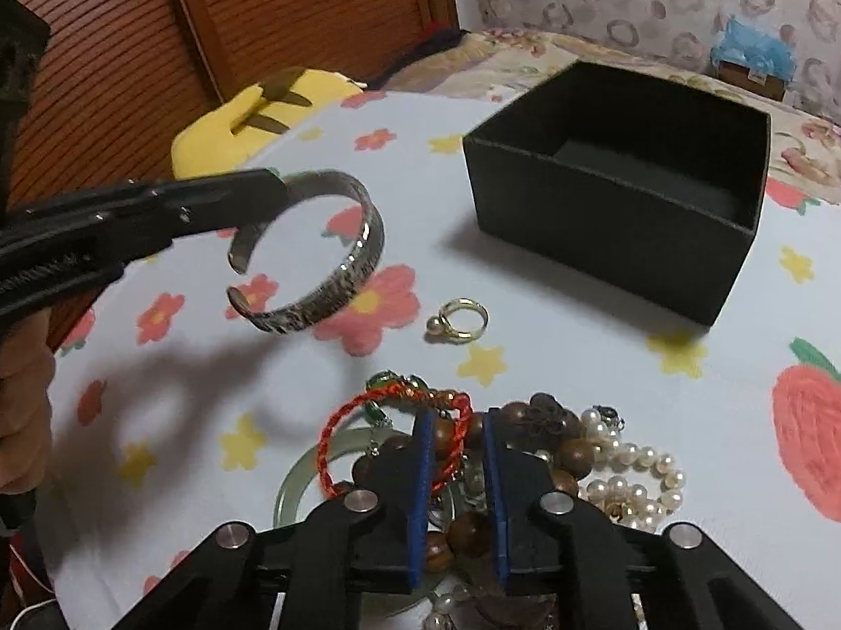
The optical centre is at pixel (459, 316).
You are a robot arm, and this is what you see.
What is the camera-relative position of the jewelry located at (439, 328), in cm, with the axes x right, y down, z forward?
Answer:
(-0.8, 0.4, 18.0)
